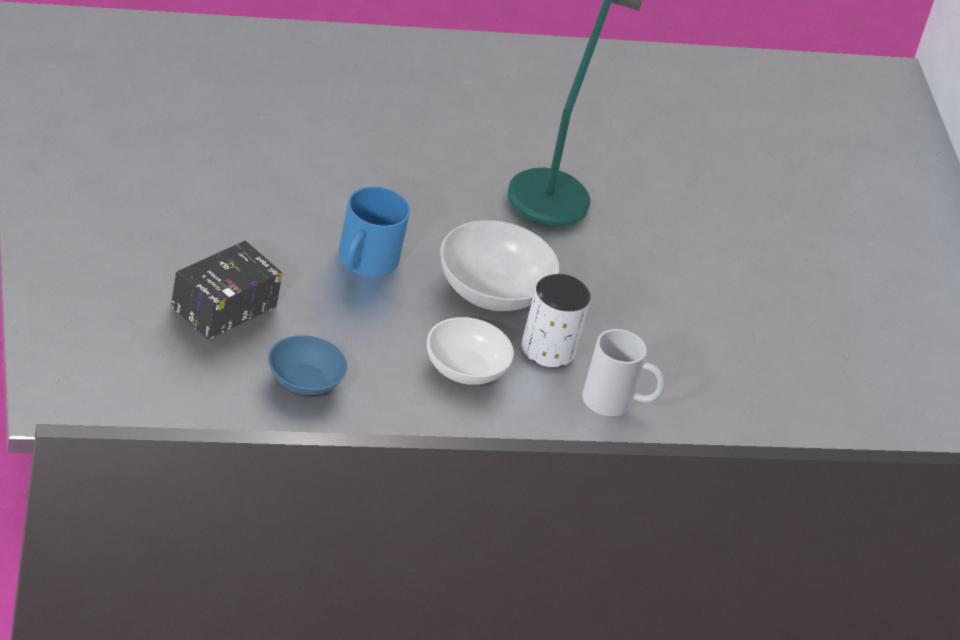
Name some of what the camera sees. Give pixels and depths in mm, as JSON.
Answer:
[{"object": "bowl", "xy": [307, 364], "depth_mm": 3986}]

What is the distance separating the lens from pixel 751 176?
4.47 metres

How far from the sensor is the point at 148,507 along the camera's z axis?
132.94 inches

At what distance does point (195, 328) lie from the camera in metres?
4.00

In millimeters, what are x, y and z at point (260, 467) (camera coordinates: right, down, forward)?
(-242, 163, 3359)

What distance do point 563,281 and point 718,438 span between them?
11.51 inches

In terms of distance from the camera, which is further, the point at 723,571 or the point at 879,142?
the point at 879,142

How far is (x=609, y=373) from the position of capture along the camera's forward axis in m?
3.98

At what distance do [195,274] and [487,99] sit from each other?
2.260ft

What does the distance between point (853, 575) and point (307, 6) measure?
237.7cm

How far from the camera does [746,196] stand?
4.43 metres

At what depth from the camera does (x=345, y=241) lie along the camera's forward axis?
4136 millimetres

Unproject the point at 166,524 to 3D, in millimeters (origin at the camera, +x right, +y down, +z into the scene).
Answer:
(-350, 228, 3399)

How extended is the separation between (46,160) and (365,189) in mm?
449

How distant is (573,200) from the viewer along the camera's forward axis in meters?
4.32

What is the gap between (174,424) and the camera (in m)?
3.86

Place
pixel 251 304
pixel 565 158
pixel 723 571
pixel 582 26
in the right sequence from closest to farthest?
pixel 723 571
pixel 251 304
pixel 565 158
pixel 582 26

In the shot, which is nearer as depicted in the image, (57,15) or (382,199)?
(382,199)
